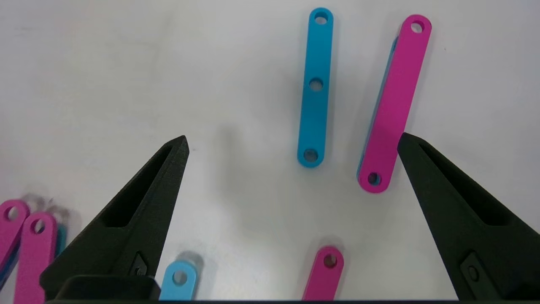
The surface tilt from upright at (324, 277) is 88 deg.
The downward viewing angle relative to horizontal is 80 deg.
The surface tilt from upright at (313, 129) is 88 deg.
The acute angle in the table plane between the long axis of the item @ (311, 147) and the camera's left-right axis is 84 deg.
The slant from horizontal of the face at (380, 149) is 1 deg.
